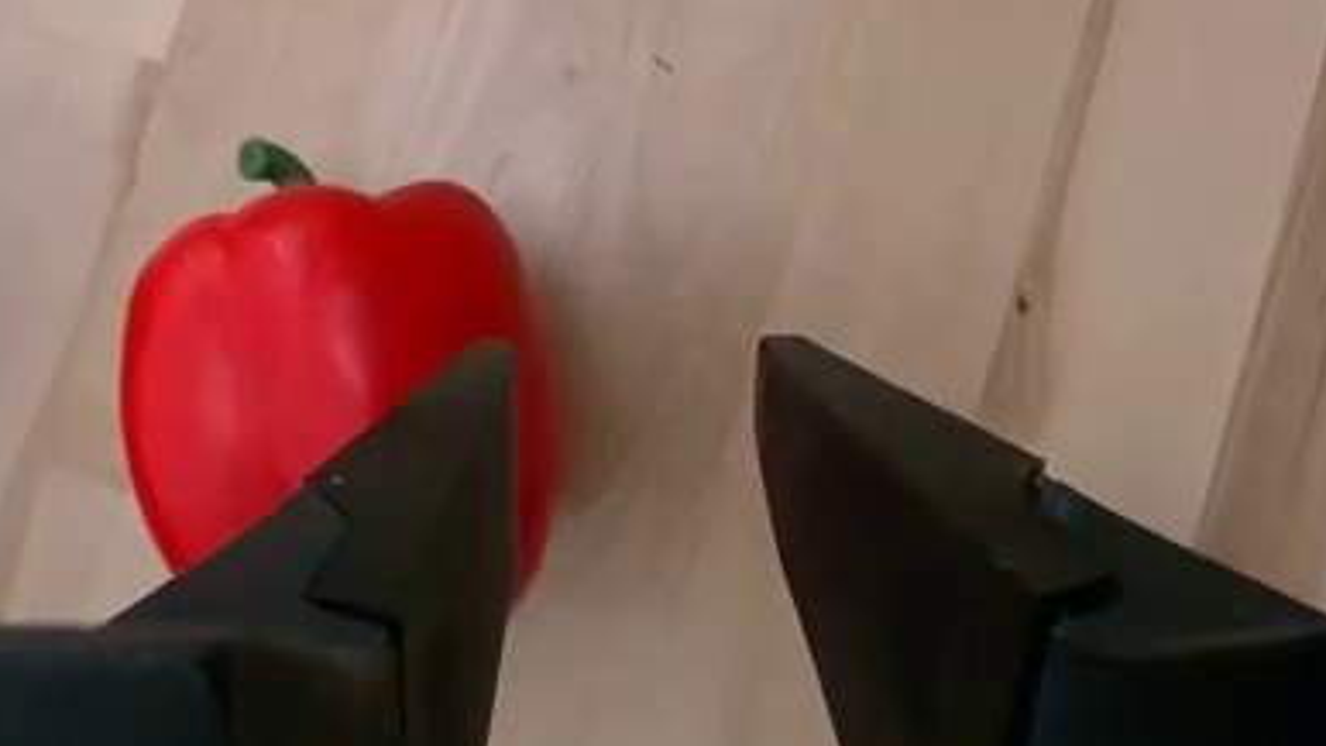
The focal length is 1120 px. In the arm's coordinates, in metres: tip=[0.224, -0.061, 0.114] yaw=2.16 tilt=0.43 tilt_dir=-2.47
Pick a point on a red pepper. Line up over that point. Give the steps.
Red pepper: at (317, 297)
Spot straight below the gripper: (602, 352)
Gap right in the picture ~ -0.045 m
Gap up in the picture ~ 0.011 m
Picture right, in the arm's axes = (cos(yaw), sin(yaw)) = (cos(2.16), sin(2.16)) = (-0.556, 0.831)
Picture up, in the arm's axes = (-sin(yaw), cos(yaw)) = (-0.831, -0.556)
Move = gap right * picture right + gap up * picture up = -0.045 * (-0.556, 0.831) + 0.011 * (-0.831, -0.556) = (0.016, -0.044) m
Target = tip + move = (0.224, -0.061) + (0.016, -0.044) = (0.240, -0.105) m
Length of the move = sqrt(0.016**2 + (-0.044)**2) = 0.047 m
Lined up already (within 0.02 m)? 0.047 >= 0.02, so no
